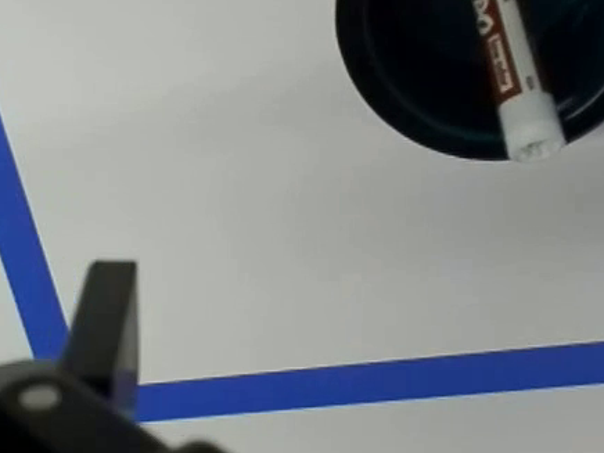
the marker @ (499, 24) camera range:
34.5 cm
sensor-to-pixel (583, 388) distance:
50.3 cm
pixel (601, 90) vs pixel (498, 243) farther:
pixel (498, 243)
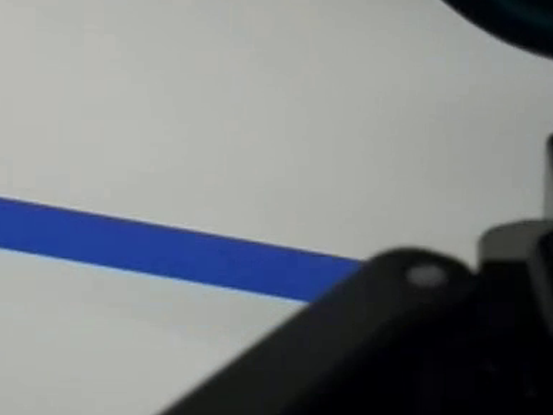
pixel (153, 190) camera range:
38.6 cm
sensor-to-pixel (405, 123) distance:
34.4 cm
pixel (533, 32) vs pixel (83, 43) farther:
pixel (83, 43)
